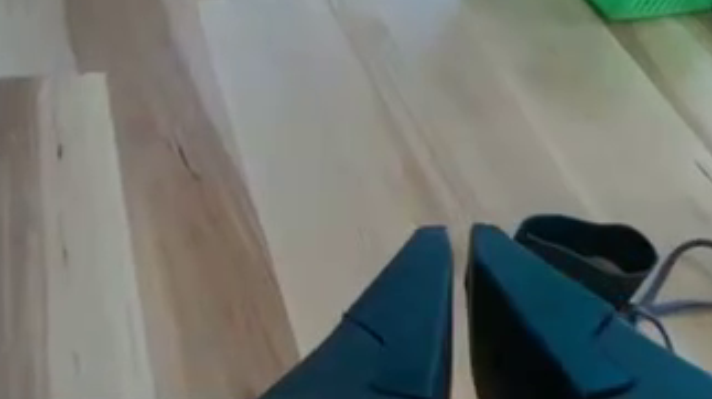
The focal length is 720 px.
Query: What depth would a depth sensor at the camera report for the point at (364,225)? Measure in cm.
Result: 26.7 centimeters.
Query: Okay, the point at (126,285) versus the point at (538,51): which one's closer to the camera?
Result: The point at (126,285).
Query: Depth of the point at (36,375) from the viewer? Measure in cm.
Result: 21.0 centimeters.
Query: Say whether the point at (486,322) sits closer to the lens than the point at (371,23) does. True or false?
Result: True.
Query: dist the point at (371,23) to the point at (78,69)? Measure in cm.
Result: 13.7 centimeters.
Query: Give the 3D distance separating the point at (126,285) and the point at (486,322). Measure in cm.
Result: 16.9 centimeters.
